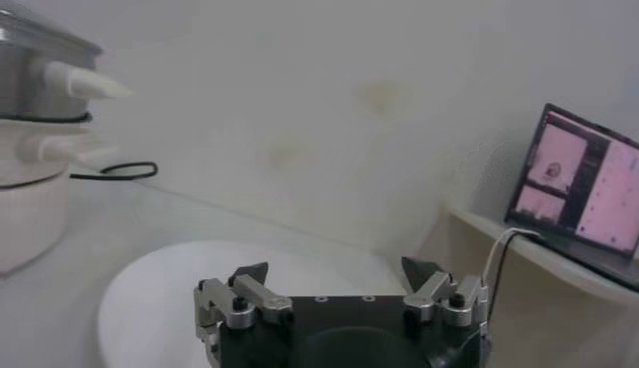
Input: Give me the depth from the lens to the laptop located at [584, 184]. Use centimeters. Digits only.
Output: 69.9
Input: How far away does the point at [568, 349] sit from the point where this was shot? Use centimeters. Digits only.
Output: 82.8
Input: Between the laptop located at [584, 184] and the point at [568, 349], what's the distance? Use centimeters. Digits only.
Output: 44.0
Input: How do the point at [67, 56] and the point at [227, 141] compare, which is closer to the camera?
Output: point at [67, 56]
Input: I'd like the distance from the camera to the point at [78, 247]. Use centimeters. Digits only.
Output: 38.2
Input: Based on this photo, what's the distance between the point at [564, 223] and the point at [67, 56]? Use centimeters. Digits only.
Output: 87.3
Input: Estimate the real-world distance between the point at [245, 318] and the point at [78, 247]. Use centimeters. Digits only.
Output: 35.0
